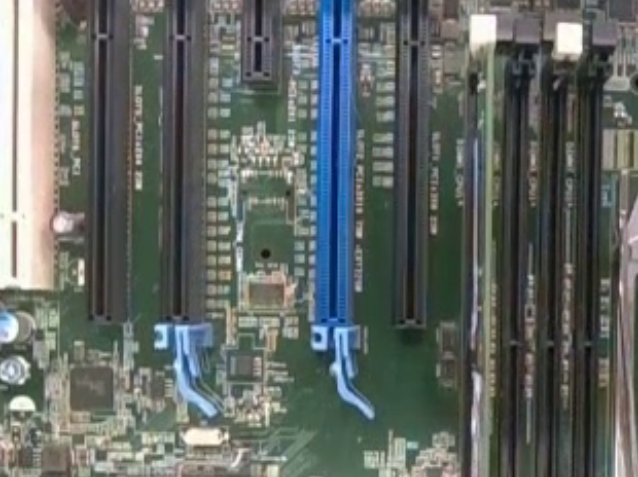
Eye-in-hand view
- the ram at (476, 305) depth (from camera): 8.6 inches.
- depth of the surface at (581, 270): 8.5 inches.
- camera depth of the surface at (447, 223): 8.8 inches.
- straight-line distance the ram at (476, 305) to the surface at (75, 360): 4.4 inches.
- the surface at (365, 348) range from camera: 8.8 inches.
